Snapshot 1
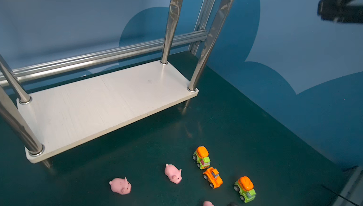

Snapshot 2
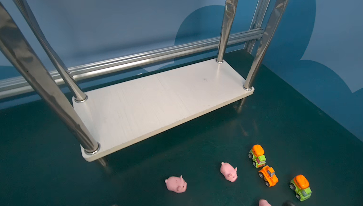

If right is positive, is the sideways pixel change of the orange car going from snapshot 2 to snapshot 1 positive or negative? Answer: Negative.
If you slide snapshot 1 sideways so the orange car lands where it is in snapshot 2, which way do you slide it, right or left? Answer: Right.
